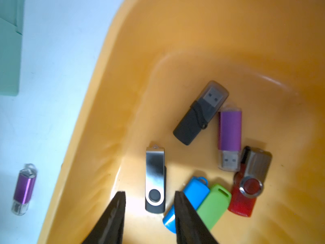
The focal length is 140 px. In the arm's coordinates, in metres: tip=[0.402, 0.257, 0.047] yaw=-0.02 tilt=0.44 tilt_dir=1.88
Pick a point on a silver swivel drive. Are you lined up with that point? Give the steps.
Silver swivel drive: pixel (155, 169)
Going straight down, the gripper lands at: (151, 179)
Error right in the image ≈ 0.003 m
Error up in the image ≈ 0.009 m
Image right, in the arm's axes = (cos(yaw), sin(yaw)) = (cos(-0.02), sin(-0.02)) = (1.000, -0.020)
Image up, in the arm's axes = (-sin(yaw), cos(yaw)) = (0.020, 1.000)
Move = error right × image right + error up × image up = 0.003 × (1.000, -0.020) + 0.009 × (0.020, 1.000) = (0.003, 0.009) m
Target = tip + move = (0.402, 0.257) + (0.003, 0.009) = (0.405, 0.266) m
Length of the move = √(0.003² + 0.009²) = 0.009 m
Lined up (within 0.02 m)? 0.009 < 0.02, so yes
